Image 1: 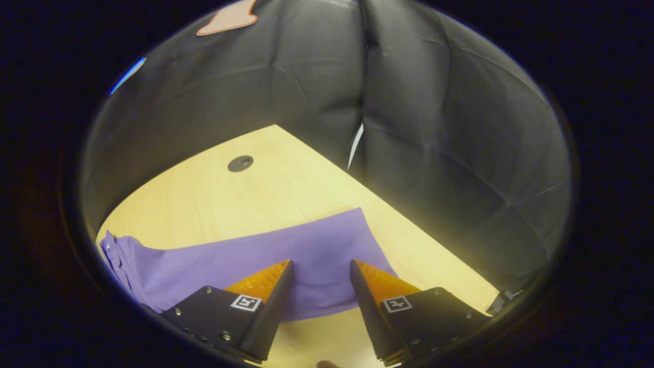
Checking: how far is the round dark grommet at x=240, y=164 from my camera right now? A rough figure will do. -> Approximately 28 centimetres.
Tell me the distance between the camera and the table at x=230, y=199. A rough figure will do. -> 21 centimetres or so.
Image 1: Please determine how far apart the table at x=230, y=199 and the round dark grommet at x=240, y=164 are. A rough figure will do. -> They're about 10 centimetres apart.
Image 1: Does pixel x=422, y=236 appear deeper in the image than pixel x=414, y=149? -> no
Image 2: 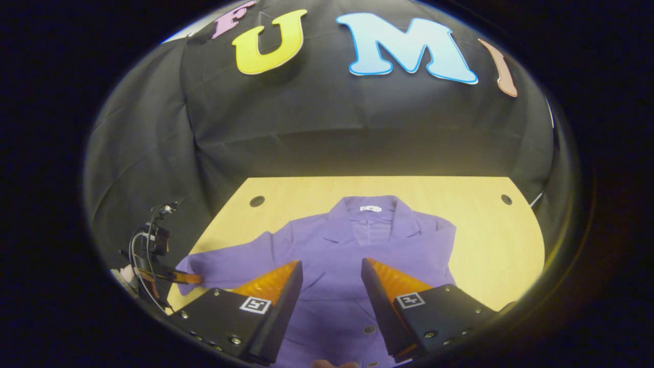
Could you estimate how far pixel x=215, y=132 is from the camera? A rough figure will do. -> 58 centimetres from the camera.
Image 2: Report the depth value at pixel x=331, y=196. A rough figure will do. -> The depth is 49 centimetres.
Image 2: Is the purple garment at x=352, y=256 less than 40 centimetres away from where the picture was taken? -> yes
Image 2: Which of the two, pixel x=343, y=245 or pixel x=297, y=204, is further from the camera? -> Looks like pixel x=297, y=204.
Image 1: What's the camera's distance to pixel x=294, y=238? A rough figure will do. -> 16 centimetres or so.
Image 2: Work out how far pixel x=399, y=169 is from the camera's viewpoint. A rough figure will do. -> It's 51 centimetres away.
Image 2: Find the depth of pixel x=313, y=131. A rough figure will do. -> Roughly 49 centimetres.
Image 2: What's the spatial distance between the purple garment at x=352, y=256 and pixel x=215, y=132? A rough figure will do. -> Roughly 77 centimetres.
